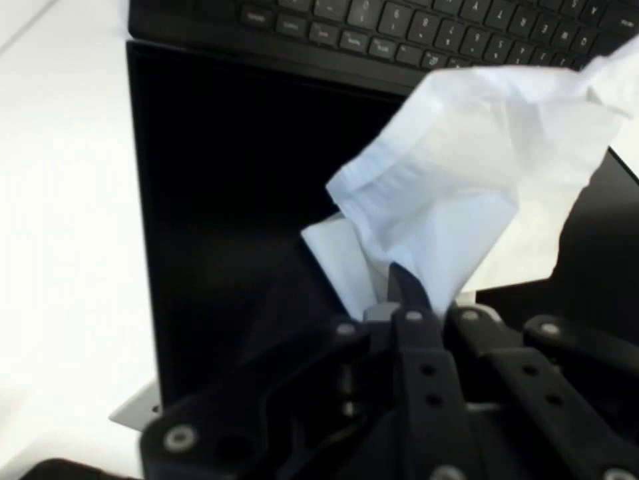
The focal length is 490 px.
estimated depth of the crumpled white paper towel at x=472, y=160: 154 millimetres
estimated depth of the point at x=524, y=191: 156 millimetres
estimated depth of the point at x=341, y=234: 181 millimetres
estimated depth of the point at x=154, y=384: 347 millimetres
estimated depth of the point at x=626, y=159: 415 millimetres
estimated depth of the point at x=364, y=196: 171 millimetres
